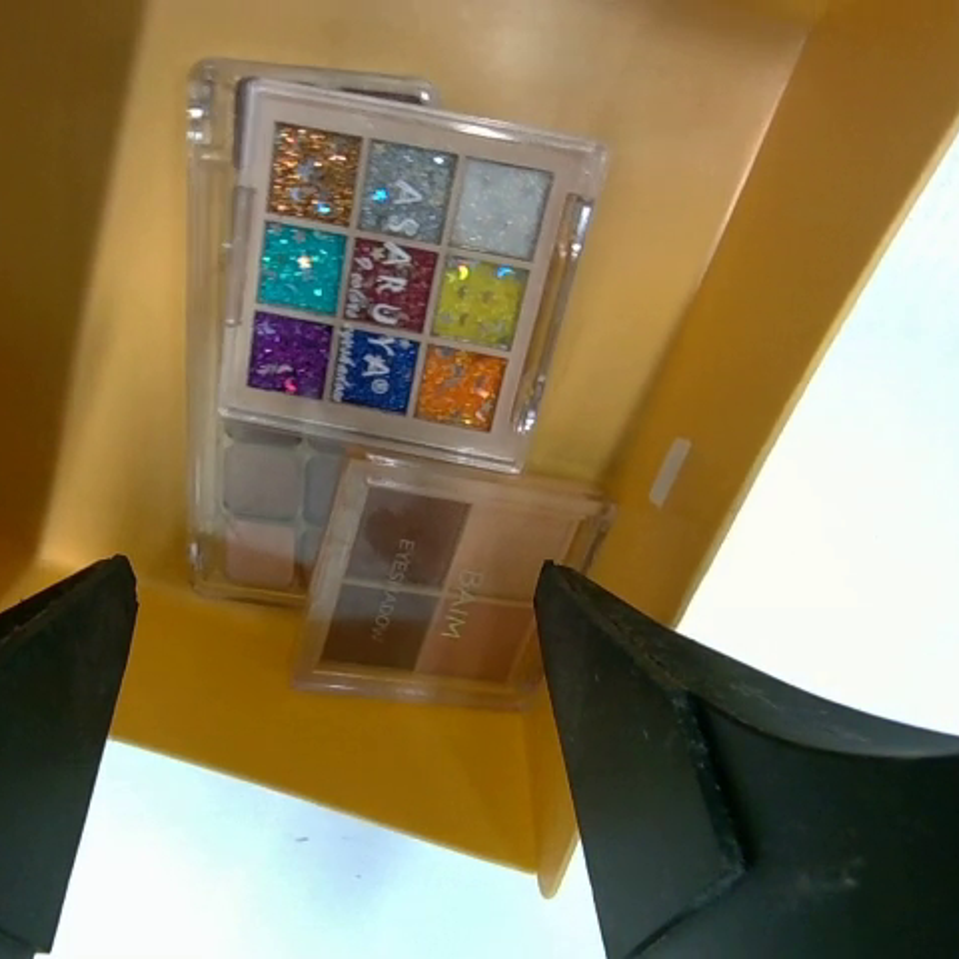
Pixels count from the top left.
Question: Should the end effector go left or right so it's aligned with the yellow drawer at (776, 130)? Answer in a sentence.
Answer: To grasp the yellow drawer, the jaws have to slide right.

Question: how far are the fingertips from the square glitter palette at (408, 238)? Answer in a sentence.
Answer: The Euclidean distance from the gripper fingertips to the square glitter palette at (408, 238) is 72 mm.

Question: Teleop check — nudging the hand 200 mm forward, would it still be short of the yellow drawer? (Y/N)
Answer: N

